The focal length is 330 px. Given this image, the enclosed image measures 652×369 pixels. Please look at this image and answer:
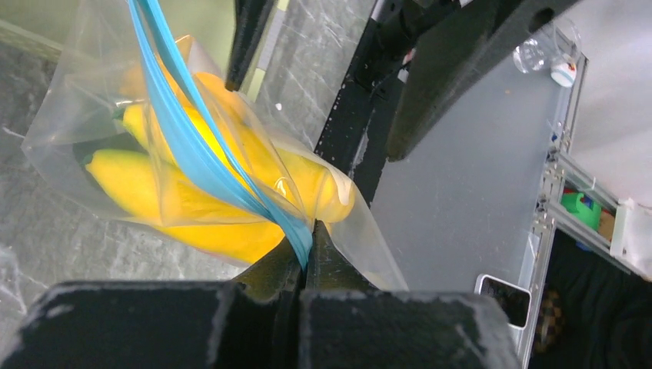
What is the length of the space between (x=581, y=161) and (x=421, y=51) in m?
1.77

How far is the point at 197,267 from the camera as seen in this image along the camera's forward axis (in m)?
0.41

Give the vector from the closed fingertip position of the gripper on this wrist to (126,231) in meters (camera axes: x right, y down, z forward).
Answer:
(-0.221, 0.033, 0.226)

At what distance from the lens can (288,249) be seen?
0.10 metres

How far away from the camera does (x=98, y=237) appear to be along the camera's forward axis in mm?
364

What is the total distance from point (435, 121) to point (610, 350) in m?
1.05

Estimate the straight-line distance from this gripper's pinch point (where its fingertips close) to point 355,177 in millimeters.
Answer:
362

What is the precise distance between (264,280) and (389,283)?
1.537ft

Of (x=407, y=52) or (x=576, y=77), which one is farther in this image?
(x=576, y=77)

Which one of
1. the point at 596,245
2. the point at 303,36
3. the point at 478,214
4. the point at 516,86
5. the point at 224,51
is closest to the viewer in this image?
the point at 224,51

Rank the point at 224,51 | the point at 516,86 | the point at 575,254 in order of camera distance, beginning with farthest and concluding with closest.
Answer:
the point at 575,254
the point at 516,86
the point at 224,51

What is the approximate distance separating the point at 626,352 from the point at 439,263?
25.45 inches

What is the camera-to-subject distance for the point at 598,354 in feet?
2.72

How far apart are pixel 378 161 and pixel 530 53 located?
454mm

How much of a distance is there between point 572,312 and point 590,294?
7.0 centimetres

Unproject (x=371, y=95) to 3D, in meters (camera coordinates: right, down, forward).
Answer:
(0.074, -0.145, 0.530)

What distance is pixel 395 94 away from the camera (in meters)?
0.55

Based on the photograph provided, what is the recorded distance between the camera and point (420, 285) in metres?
0.55

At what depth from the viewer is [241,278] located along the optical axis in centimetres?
8.2

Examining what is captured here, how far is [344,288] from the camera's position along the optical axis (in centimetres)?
7.5

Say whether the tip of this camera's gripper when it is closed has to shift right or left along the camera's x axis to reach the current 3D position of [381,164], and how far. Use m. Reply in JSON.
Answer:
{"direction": "right", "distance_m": 0.096}

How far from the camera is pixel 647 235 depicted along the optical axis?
0.79 metres

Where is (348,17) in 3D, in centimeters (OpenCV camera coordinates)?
(3.8, -27.0, 52.8)

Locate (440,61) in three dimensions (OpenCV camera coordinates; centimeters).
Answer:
(5.2, -5.6, 14.9)

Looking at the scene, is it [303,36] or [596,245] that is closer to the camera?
[303,36]

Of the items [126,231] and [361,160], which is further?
[361,160]

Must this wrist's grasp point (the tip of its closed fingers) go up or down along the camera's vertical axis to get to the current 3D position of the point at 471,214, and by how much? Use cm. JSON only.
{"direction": "down", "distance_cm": 3.5}
